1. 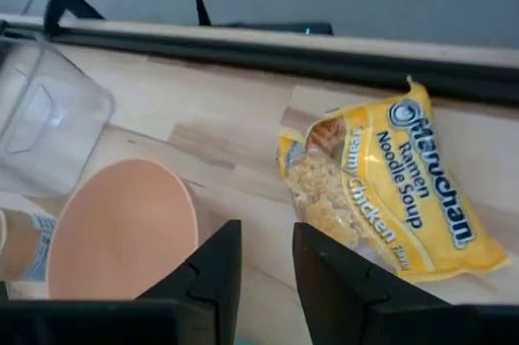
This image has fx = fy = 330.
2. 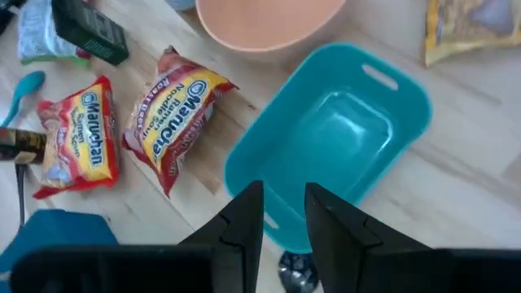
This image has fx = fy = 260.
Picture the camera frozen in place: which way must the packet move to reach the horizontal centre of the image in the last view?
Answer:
right
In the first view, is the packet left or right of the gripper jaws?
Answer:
right
